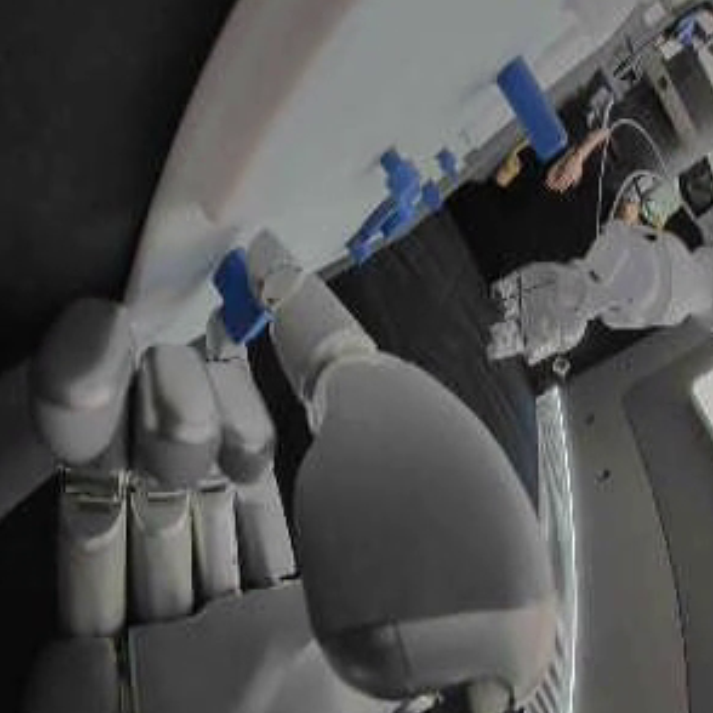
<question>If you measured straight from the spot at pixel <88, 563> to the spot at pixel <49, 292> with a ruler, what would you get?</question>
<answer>0.060 m</answer>
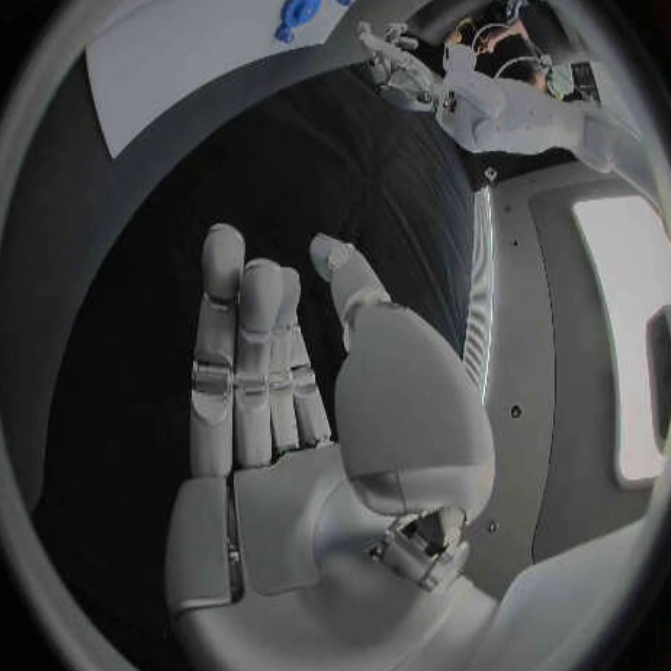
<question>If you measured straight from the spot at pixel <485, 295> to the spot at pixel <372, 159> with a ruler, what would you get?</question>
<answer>1.306 m</answer>
